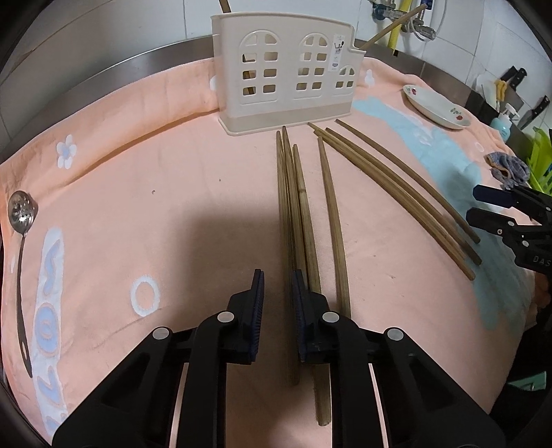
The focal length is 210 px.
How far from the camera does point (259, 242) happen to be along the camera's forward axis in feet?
0.489

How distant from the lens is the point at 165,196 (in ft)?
0.557

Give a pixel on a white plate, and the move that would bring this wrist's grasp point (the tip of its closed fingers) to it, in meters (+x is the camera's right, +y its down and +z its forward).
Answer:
(438, 107), offset (0.402, -0.324, 0.226)

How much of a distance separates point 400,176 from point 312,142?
0.343 ft

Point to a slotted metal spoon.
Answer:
(21,214)

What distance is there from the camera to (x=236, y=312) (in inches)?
3.23

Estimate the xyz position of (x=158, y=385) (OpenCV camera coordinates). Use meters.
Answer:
(-0.035, 0.048, 0.041)

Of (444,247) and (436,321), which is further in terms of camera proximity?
(444,247)

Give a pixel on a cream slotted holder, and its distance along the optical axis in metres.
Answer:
[286, 79], 0.192 metres

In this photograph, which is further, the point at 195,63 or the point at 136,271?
the point at 195,63

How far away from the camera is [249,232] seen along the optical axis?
15.3 centimetres

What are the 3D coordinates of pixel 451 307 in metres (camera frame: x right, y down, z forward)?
(0.141, 0.069, 0.119)

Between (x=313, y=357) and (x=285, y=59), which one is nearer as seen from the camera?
(x=313, y=357)

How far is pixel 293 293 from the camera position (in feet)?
0.372

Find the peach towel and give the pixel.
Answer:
(138,190)

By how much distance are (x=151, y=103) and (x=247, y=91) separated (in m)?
0.126

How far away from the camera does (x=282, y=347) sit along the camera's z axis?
10.9 centimetres

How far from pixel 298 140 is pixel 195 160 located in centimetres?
11.5

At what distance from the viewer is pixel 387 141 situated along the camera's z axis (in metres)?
0.245

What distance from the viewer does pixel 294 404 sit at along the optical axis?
8.8 cm

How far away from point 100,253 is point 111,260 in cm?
1.8
